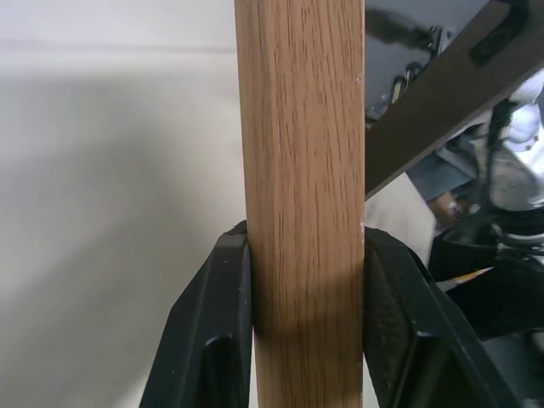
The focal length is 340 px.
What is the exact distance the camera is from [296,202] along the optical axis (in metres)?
0.077

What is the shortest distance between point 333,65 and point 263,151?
0.027 meters

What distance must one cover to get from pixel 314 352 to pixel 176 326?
3.5cm

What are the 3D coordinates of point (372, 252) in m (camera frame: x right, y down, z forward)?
(0.023, 0.011, 0.078)

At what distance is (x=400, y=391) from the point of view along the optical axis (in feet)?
0.207

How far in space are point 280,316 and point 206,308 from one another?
2.1 centimetres

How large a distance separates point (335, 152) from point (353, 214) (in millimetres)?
15

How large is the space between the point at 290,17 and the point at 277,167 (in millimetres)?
36

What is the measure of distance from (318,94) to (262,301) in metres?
0.051

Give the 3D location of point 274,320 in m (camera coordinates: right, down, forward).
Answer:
(0.001, 0.027, 0.079)

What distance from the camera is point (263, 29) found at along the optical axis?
0.078 m

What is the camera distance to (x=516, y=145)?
28.1cm

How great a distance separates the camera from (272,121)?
0.255 ft

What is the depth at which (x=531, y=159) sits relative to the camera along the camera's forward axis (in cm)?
28.5

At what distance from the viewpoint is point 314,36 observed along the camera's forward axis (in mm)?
79

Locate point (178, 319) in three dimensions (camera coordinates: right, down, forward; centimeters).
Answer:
(-1.8, 2.2, 6.5)

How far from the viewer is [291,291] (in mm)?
77

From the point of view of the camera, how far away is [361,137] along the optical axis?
0.264 feet
